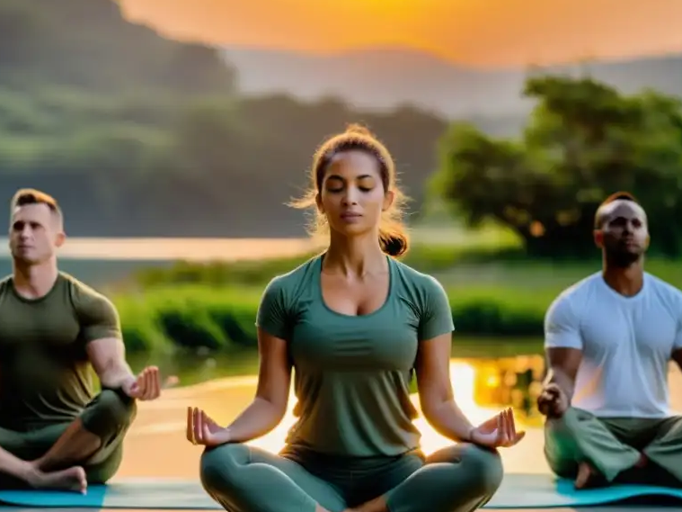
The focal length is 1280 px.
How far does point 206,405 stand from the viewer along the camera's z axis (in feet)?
22.6

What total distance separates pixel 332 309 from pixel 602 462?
1361 millimetres

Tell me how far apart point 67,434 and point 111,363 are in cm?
28

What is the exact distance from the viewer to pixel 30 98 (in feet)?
47.7

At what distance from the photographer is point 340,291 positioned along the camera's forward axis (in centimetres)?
359

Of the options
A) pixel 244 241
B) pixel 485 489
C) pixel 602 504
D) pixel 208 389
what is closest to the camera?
pixel 485 489

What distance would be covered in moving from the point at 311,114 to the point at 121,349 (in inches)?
390

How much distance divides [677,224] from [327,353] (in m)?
11.1

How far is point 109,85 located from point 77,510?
36.0 ft

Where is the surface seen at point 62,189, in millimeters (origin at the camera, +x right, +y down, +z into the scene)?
(-3081, -736, 14098)

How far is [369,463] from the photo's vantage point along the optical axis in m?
3.54

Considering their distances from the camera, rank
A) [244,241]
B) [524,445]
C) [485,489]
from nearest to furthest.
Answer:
1. [485,489]
2. [524,445]
3. [244,241]

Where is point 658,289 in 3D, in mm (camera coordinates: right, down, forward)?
(1158, 121, 4676)

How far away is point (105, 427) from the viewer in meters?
4.36

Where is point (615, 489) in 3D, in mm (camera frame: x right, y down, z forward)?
(940, 799, 4373)

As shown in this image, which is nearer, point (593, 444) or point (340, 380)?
point (340, 380)

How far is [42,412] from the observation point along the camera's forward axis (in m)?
4.48

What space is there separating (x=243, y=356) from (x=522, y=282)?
4524 millimetres

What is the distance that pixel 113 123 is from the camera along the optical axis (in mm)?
14631

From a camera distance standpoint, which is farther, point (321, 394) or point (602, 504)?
point (602, 504)

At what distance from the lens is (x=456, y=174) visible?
1407cm

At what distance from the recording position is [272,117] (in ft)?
47.2

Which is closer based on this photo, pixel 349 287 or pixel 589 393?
pixel 349 287
